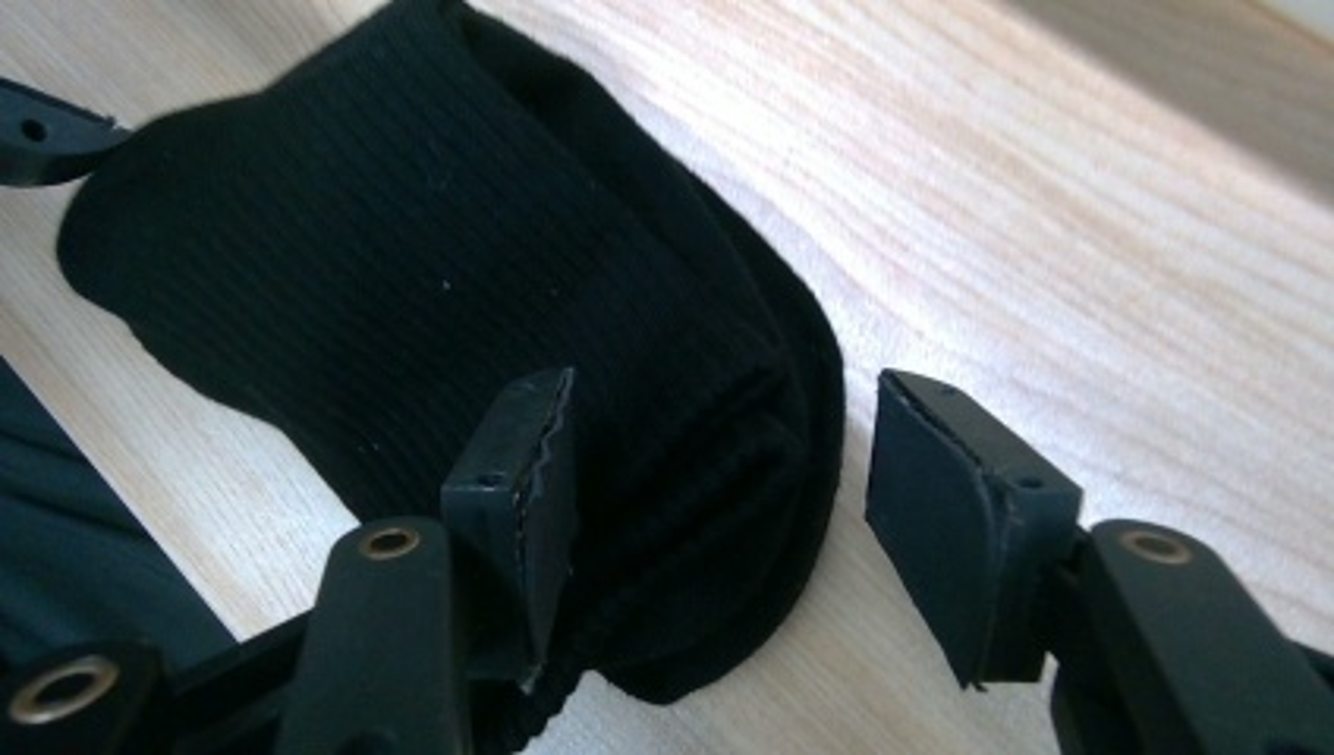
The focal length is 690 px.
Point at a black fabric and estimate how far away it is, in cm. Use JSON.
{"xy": [385, 234], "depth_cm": 10.7}
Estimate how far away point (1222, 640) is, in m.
0.054
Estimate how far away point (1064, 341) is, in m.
0.125
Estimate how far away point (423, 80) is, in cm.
10.0
